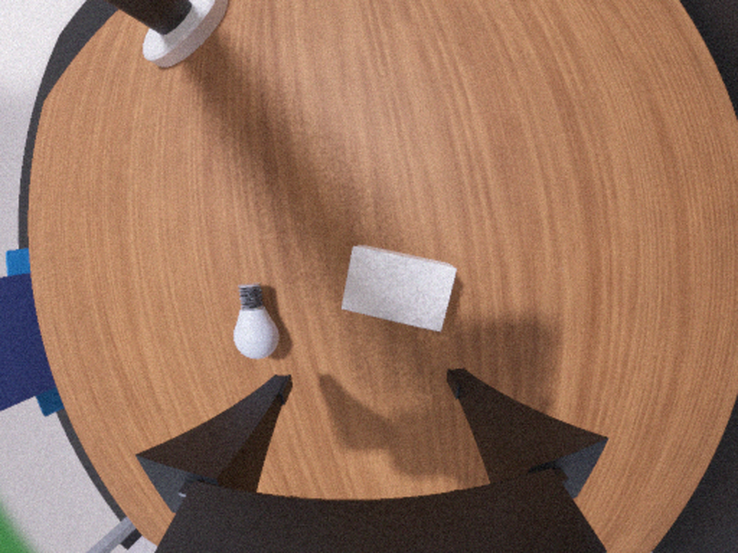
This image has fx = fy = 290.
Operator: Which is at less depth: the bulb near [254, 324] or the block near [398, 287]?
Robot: block
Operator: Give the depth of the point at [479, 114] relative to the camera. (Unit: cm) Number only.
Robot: 13.0
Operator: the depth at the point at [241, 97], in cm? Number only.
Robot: 15.2
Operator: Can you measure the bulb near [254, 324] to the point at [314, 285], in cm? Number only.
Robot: 4.0
